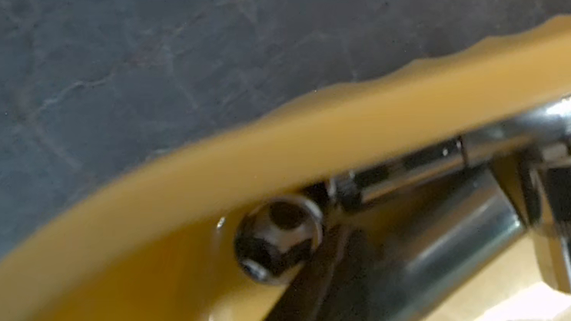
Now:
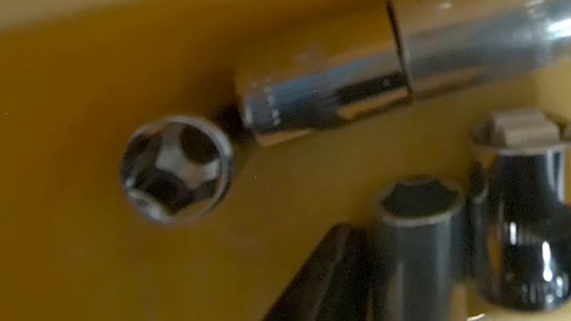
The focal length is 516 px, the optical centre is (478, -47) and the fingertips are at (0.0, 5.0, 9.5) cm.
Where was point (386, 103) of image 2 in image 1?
[445, 168]
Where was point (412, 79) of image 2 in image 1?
[467, 149]
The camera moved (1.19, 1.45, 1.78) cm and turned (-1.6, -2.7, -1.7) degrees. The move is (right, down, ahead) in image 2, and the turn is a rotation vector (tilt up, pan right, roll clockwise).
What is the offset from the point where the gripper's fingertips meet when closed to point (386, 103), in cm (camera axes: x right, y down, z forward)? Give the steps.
In image 1: (445, 168)
Lens distortion: small
Without the rotation = (445, 168) rotated by (1.6, 2.7, 1.7) degrees = (464, 150)
Disparity in x = 464 − 386 = 78 px
Pixels from centre = 464 − 478 = -14 px
Depth = (focal length × move right − pixels from centre × move ahead) ÷ disparity = (516 × 1.19 − (-14) × 1.78) ÷ 78 = (614.04 − (-24.92)) ÷ 78 = 638.96 ÷ 78 = 8.2 cm
Right of the camera ≈ -1.5 cm
Down from the camera ≈ 2.2 cm
Offset = (right, down, depth) − fingertips = (-1.5, 2.2, 8.2) − (0.0, 5.0, 9.5) = (-1.5, -2.8, -1.3) cm
If I closed now, would that point be between the fingertips? no
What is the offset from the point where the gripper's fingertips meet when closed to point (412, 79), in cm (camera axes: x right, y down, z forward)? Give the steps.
In image 1: (467, 149)
Lens distortion: small
Without the rotation = (467, 149) rotated by (1.6, 2.7, 1.7) degrees = (486, 133)
Disparity in x = 486 − 412 = 74 px
Pixels from centre = 486 − 478 = 8 px
Depth = (focal length × move right − pixels from centre × move ahead) ÷ disparity = (516 × 1.19 − 8 × 1.78) ÷ 74 = (614.04 − 14.24) ÷ 74 = 599.8 ÷ 74 = 8.1 cm
Right of the camera ≈ -1.0 cm
Down from the camera ≈ 1.8 cm
Offset = (right, down, depth) − fingertips = (-1.0, 1.8, 8.1) − (0.0, 5.0, 9.5) = (-1.0, -3.2, -1.4) cm
If I closed now, would that point be between the fingertips? no
